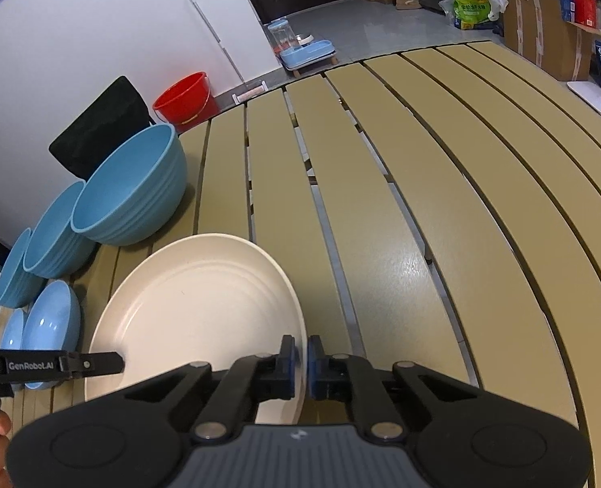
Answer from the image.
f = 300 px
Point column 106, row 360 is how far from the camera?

167 mm.

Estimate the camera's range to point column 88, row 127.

768 mm.

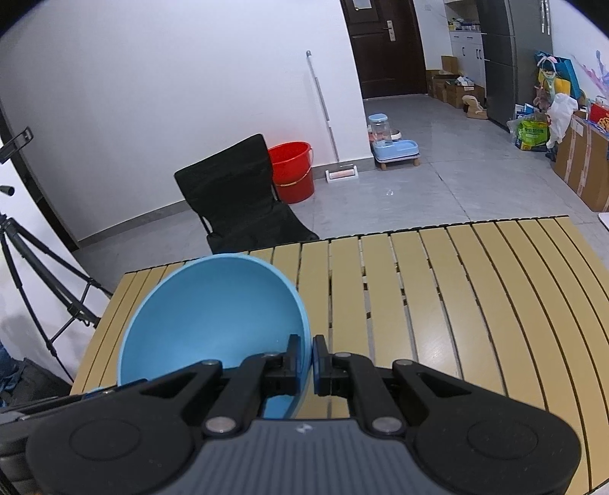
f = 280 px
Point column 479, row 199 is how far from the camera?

1294 mm.

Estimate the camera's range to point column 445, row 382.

74 mm.

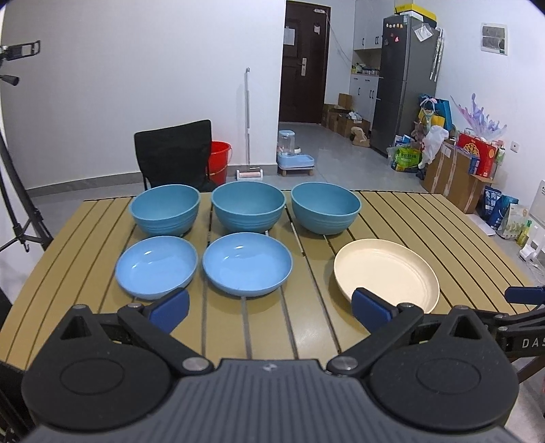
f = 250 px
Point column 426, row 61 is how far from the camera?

2013 mm.

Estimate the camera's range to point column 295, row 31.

3129 mm.

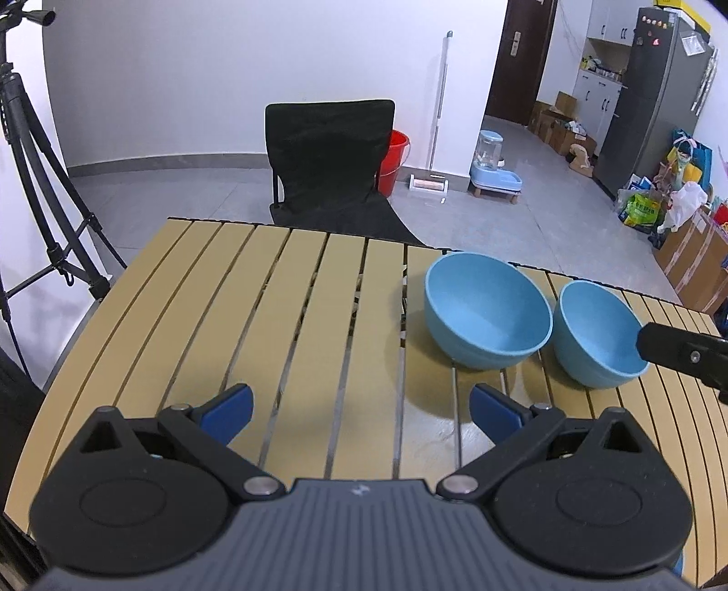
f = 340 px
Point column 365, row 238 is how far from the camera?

512 mm.

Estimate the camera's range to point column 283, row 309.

401 mm.

